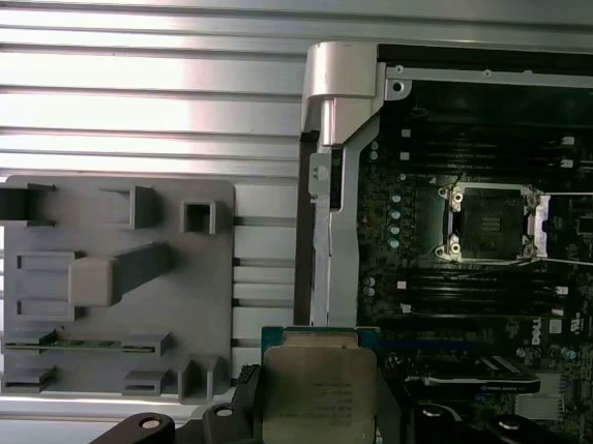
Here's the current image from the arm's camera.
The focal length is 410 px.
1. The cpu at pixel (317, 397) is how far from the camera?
Depth: 154 mm.
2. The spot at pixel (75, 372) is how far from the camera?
Depth: 392 mm.
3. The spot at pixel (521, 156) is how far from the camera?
Depth: 378 mm.
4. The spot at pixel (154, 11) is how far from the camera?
Depth: 389 mm.
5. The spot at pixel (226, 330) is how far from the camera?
Depth: 395 mm.
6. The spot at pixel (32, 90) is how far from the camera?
Depth: 391 mm.
